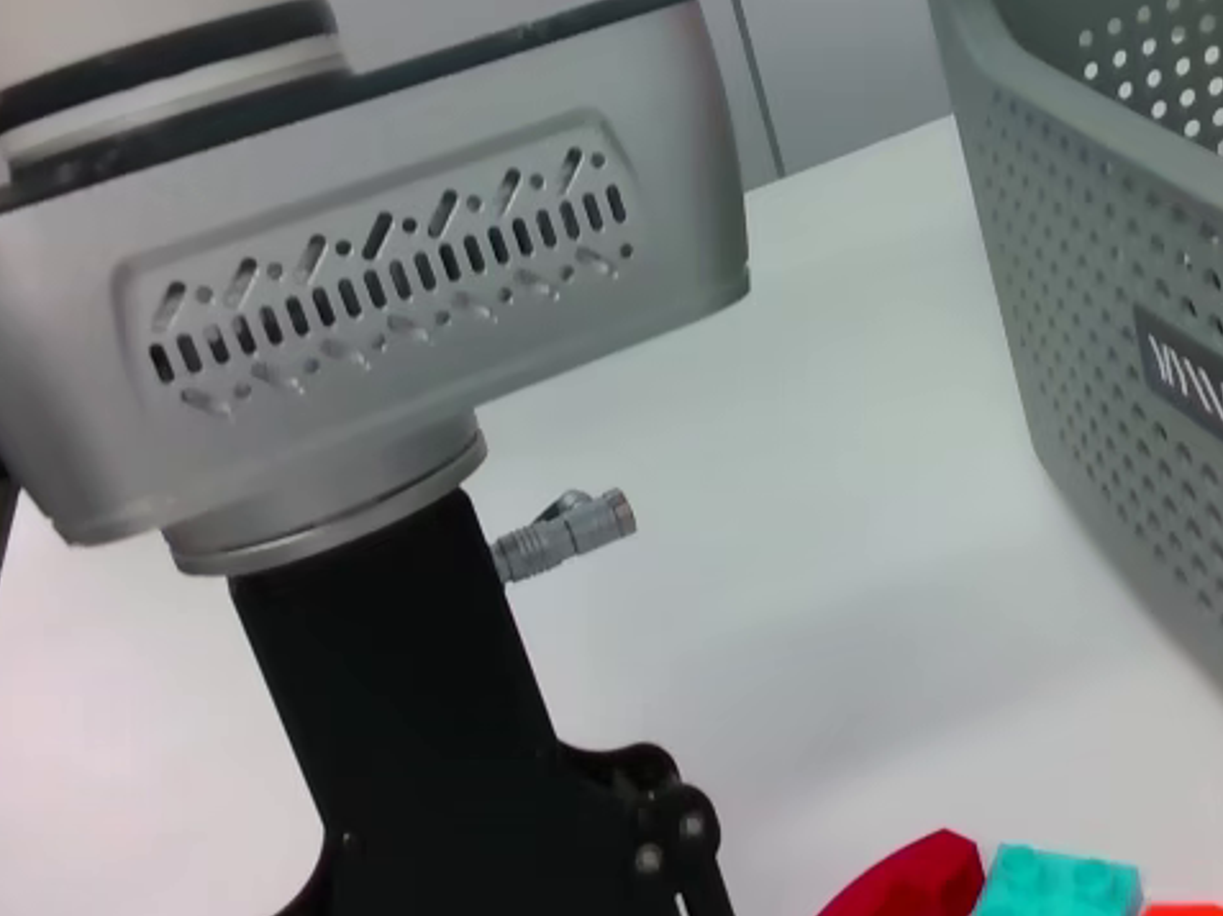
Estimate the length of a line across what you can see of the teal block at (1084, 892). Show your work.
Physical span ≈ 3.3 cm
Edge pixels: (983, 892), (1139, 892)
Span in the image = 1139 − 983 = 156 px
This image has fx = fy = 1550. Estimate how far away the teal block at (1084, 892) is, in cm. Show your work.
Depth = focal length × physical span / span in the image = 1550 × 3.3 / 156 = 32.8 cm
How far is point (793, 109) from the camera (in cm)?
82.4
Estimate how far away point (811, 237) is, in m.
0.666
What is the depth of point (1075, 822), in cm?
36.1
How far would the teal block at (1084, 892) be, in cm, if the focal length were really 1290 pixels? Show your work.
Depth = focal length × physical span / span in the image = 1290 × 3.3 / 156 = 27.3 cm
